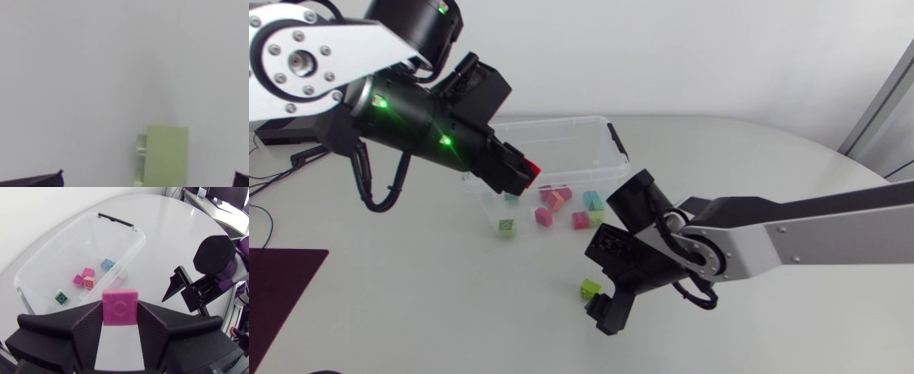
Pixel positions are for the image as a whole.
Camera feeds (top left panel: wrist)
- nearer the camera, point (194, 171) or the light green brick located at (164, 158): light green brick located at (164, 158)
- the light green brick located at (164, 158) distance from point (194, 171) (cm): 3.6
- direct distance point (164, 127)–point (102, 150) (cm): 4.5
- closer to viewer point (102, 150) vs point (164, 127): point (164, 127)
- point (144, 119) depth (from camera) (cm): 16.3
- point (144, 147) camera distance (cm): 13.1
